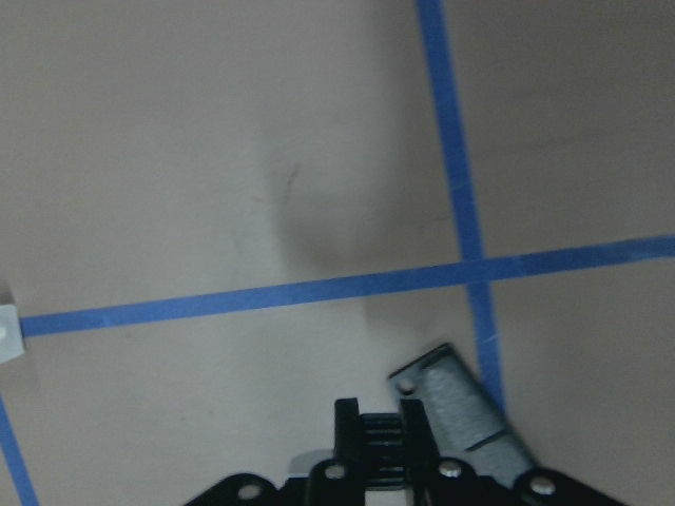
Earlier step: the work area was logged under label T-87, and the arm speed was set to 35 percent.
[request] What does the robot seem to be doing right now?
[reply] The gripper seems to be reaching toward a grey rectangular object, perhaps to pick it up.
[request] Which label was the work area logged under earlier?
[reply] The work area was logged under label T-87.
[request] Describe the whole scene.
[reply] A plain, pale grey surface is marked with straight blue lines, two of which cross on the right side. A black gripper comes in from the bottom edge, partly in front of a grey rectangular object with a dark edge. A small white object is cut off at the left edge.
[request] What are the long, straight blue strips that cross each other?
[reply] Lines that look like blue tape
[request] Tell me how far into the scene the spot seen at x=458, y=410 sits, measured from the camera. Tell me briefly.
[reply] It's about 21.5 cm away.
